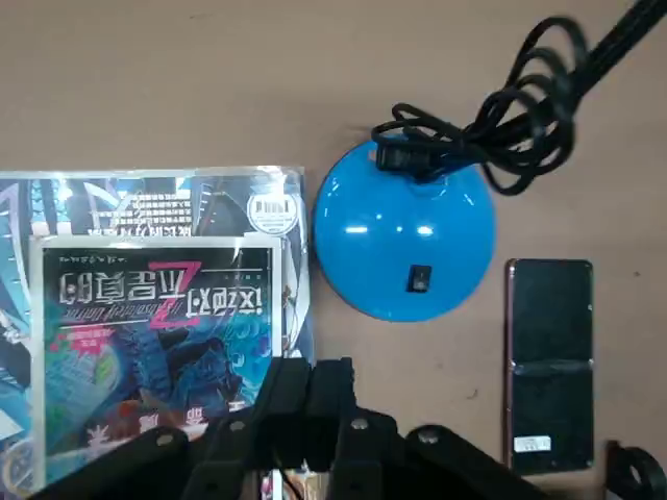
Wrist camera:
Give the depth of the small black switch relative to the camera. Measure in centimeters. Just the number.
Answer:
26.7
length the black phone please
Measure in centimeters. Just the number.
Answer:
16.7
